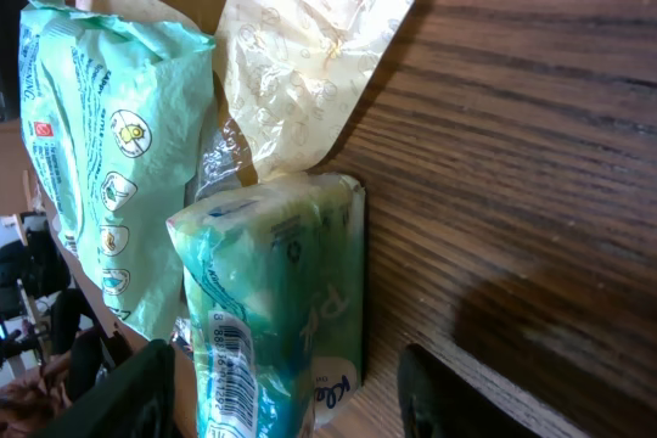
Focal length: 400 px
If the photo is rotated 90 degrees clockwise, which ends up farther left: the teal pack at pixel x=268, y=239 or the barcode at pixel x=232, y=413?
The barcode
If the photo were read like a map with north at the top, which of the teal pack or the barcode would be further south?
The barcode
